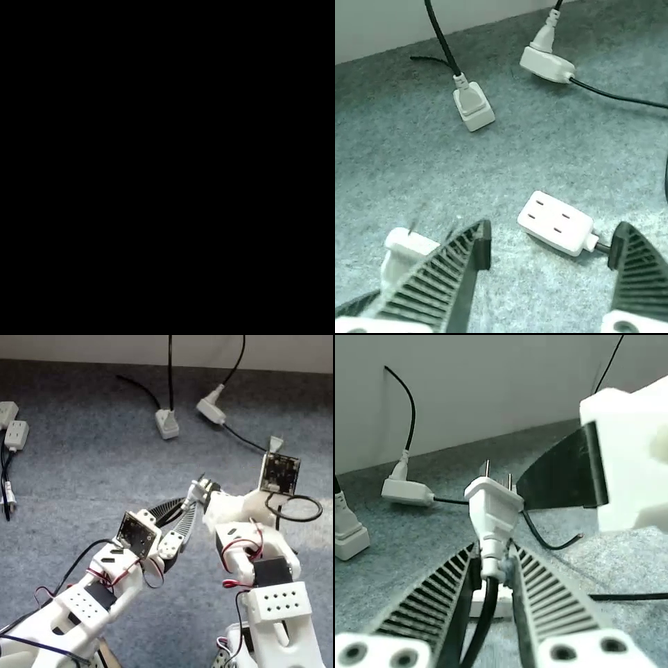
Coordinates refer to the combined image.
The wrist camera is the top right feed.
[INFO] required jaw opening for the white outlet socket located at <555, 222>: 1.2 in
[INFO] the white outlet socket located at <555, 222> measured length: 2.2 in
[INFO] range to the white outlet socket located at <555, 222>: 8.5 in
